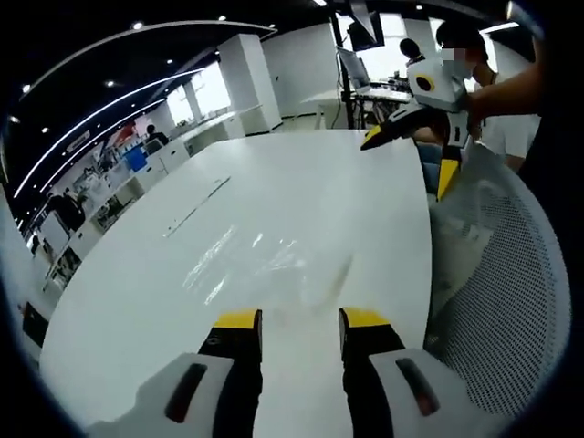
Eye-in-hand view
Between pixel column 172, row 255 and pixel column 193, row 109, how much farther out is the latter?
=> 453.4 centimeters.
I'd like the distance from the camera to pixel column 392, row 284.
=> Pixel column 392, row 284 sits about 24.1 centimeters away.
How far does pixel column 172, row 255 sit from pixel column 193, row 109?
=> 662.8 centimeters
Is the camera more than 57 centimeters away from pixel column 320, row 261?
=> No.
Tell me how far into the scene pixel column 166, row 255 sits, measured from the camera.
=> That's 39.1 centimeters.
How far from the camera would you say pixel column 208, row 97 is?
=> Looks like 451.0 centimeters.
